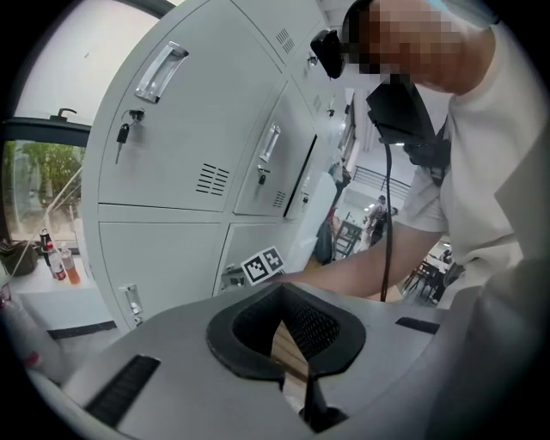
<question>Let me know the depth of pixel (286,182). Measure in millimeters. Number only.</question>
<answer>508</answer>
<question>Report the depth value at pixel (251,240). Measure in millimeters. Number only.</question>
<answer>474</answer>
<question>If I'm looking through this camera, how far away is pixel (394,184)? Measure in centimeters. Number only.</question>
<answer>474.1</answer>
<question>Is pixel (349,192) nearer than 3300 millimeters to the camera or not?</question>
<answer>no</answer>
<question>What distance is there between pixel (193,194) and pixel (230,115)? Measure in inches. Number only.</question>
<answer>7.3</answer>
